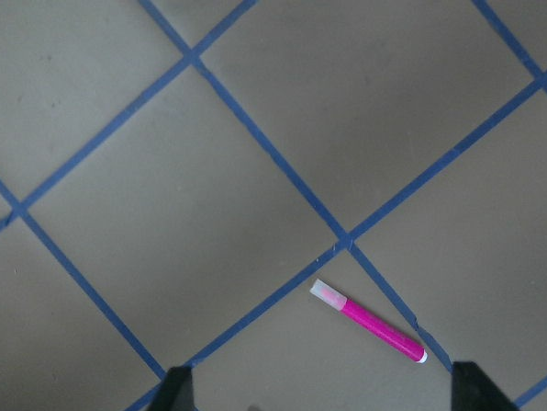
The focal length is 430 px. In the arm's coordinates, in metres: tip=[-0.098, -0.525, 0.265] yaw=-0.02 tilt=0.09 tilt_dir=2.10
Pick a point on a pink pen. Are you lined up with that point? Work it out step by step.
Pink pen: pixel (321, 290)
Going straight down, the gripper lands at: (313, 268)
Offset right in the image ≈ 0.007 m
Offset up in the image ≈ -0.021 m
Image right, in the arm's axes = (cos(yaw), sin(yaw)) = (cos(-0.02), sin(-0.02)) = (1.000, -0.020)
Image up, in the arm's axes = (-sin(yaw), cos(yaw)) = (0.020, 1.000)
Move = offset right × image right + offset up × image up = 0.007 × (1.000, -0.020) + (-0.021) × (0.020, 1.000) = (0.007, -0.021) m
New position = tip + move = (-0.098, -0.525) + (0.007, -0.021) = (-0.091, -0.546) m
Length of the move = √(0.007² + (-0.021)²) = 0.022 m
Lined up (within 0.02 m)? 0.022 ≥ 0.02, so no
